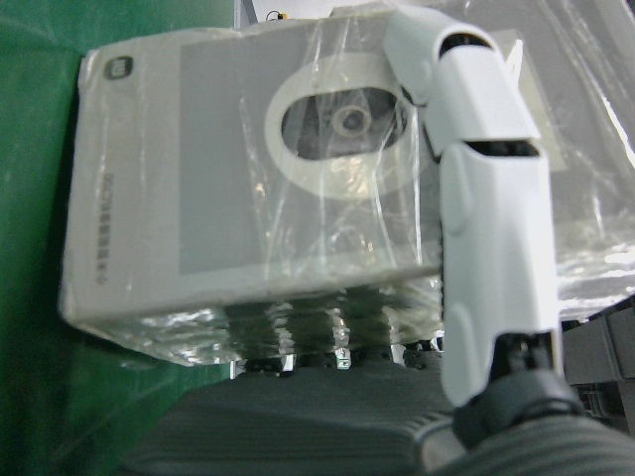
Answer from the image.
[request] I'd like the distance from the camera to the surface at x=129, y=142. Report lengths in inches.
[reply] about 4.6in
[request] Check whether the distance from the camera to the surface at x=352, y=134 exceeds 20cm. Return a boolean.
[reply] false
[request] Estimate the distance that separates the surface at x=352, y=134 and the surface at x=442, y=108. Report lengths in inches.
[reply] about 1.0in
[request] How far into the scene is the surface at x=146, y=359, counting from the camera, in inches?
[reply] about 6.9in
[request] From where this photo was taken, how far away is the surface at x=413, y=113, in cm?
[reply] about 10.9cm
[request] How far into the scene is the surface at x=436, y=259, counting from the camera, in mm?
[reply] about 99mm
